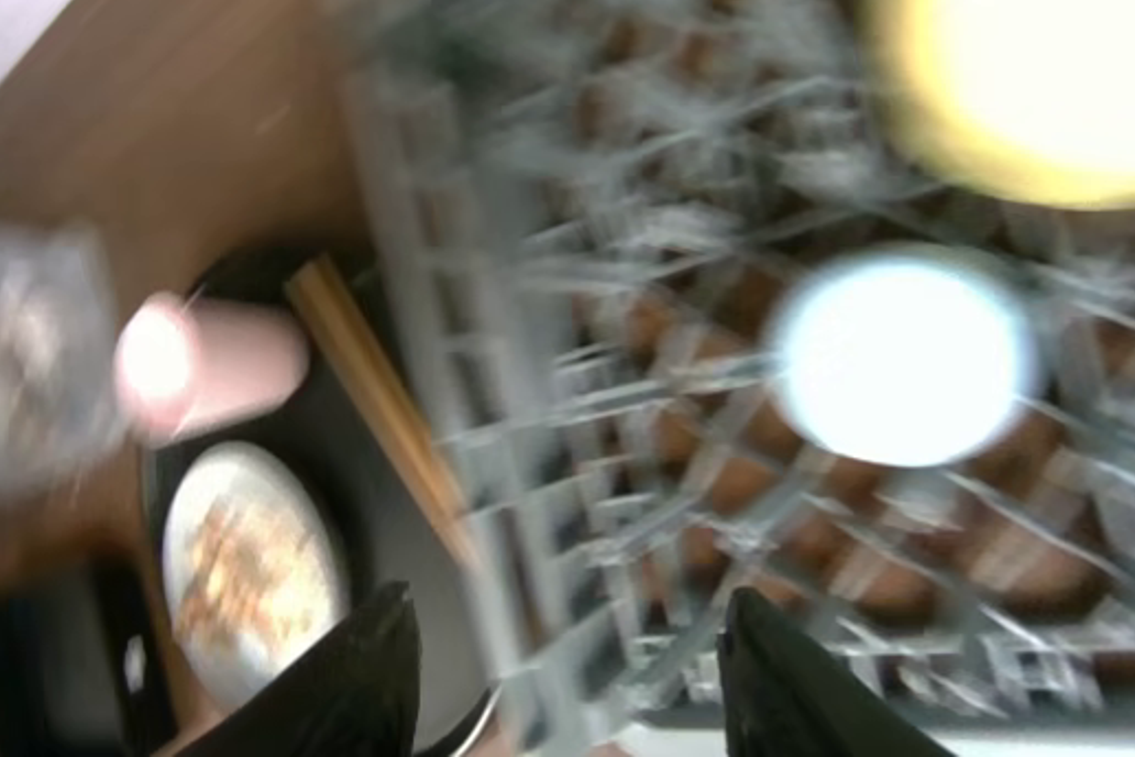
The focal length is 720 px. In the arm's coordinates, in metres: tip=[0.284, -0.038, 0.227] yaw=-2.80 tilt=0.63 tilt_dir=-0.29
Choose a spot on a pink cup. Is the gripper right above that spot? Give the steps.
Pink cup: at (212, 353)
Spot straight below the gripper: (852, 413)
Offset right in the picture ≈ -0.357 m
Offset up in the picture ≈ 0.014 m
Picture right, in the arm's axes = (cos(yaw), sin(yaw)) = (cos(-2.80), sin(-2.80)) = (-0.942, -0.335)
Picture up, in the arm's axes = (-sin(yaw), cos(yaw)) = (0.335, -0.942)
Move = offset right × picture right + offset up × picture up = -0.357 × (-0.942, -0.335) + 0.014 × (0.335, -0.942) = (0.341, 0.106) m
Target = tip + move = (0.284, -0.038) + (0.341, 0.106) = (0.625, 0.068) m
Distance to move = √(0.341² + 0.106²) = 0.357 m
Lined up (within 0.02 m)? 0.357 ≥ 0.02, so no
